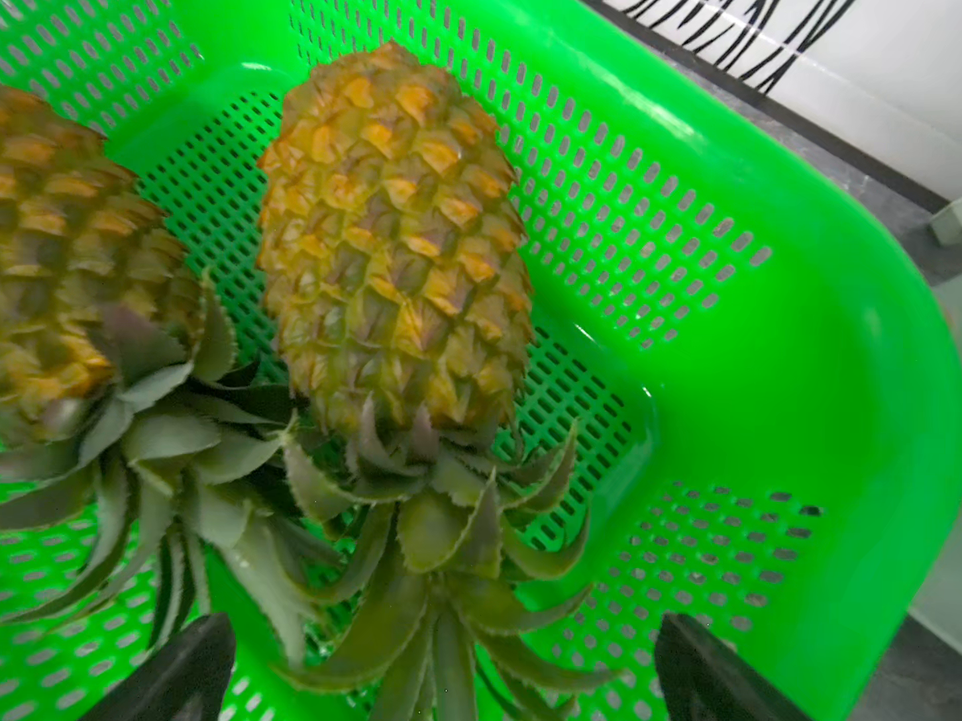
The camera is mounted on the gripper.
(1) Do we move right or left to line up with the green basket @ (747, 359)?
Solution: Right.
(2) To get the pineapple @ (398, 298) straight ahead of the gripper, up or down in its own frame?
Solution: Up.
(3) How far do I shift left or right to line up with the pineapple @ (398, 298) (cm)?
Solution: Left by 1.4 cm.
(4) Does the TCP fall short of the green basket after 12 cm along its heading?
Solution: No.
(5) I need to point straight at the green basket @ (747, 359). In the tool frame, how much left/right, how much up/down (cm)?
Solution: Right by 11.1 cm / up by 2.1 cm.
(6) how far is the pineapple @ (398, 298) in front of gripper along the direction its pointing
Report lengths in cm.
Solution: 5.9 cm.
